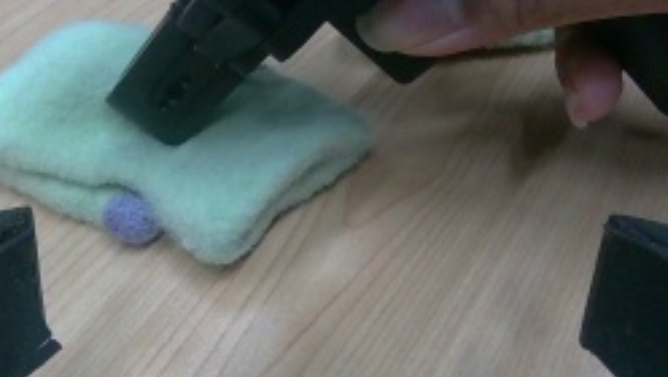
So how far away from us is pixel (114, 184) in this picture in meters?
0.156
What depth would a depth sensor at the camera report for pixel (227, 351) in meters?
0.132
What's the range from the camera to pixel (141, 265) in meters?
0.150
